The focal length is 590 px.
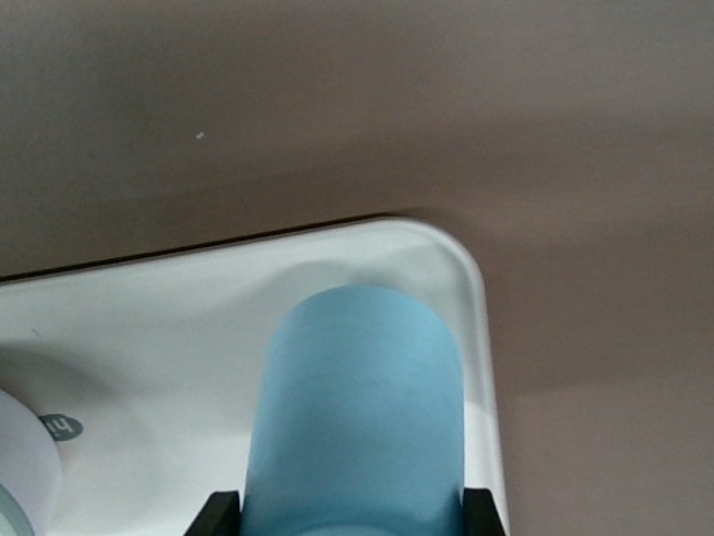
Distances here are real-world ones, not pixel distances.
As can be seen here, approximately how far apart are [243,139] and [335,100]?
0.118 feet

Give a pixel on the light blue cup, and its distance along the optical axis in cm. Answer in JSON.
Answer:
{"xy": [354, 462], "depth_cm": 13.5}

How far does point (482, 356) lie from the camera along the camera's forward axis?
0.806 ft

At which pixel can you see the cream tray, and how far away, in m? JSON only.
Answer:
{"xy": [482, 365], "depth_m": 0.248}

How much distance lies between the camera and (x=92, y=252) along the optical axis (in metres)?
0.23

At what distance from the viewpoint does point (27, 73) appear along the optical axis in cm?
20.6

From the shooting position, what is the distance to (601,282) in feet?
0.77

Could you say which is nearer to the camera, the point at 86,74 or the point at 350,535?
the point at 350,535

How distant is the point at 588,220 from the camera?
22.4cm

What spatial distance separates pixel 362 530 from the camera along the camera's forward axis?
125mm

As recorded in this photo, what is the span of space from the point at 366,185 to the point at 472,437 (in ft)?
0.43

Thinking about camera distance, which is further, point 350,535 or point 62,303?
point 62,303

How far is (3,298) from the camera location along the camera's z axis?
0.797 feet

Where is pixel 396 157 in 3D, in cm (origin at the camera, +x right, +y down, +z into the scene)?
(1.5, -4.0, 21.5)

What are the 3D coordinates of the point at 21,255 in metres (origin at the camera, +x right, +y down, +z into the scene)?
(-0.132, -0.005, 0.236)

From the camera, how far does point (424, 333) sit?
7.08 inches

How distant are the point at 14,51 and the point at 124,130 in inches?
1.60

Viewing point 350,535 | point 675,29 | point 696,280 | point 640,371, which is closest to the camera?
point 350,535

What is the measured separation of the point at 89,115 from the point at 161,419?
0.14m
